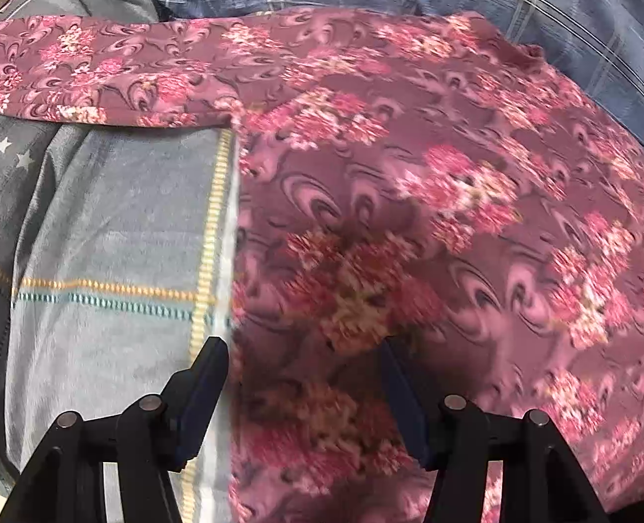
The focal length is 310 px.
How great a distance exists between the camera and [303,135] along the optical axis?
0.17 meters

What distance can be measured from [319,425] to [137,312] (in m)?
0.12

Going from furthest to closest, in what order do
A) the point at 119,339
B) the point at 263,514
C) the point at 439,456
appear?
1. the point at 119,339
2. the point at 263,514
3. the point at 439,456

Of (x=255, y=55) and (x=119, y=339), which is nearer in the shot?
(x=119, y=339)

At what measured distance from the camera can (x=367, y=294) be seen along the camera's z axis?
0.14m

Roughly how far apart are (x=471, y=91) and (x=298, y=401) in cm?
26.2

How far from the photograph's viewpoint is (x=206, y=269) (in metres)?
0.15

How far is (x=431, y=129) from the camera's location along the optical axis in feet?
0.61

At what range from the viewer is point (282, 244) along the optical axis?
0.15 m

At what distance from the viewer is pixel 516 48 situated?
0.22 metres

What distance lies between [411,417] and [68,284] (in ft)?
0.67

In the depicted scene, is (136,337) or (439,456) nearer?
(439,456)

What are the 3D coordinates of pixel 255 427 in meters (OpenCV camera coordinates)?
(-0.030, 0.077, 0.124)

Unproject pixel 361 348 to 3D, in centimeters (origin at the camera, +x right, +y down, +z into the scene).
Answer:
(1.8, 4.0, 13.6)

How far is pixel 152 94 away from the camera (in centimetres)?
16.0

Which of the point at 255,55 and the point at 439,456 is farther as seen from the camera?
the point at 255,55

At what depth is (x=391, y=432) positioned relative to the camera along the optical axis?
0.12m

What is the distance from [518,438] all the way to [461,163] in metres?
0.17

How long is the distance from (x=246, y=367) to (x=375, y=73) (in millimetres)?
218

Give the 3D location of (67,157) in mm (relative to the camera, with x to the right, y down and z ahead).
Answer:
(-195, -82, 165)

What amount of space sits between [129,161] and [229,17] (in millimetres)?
209

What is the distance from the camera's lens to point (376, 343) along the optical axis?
0.451 feet

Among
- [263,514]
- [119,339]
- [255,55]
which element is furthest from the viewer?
[255,55]
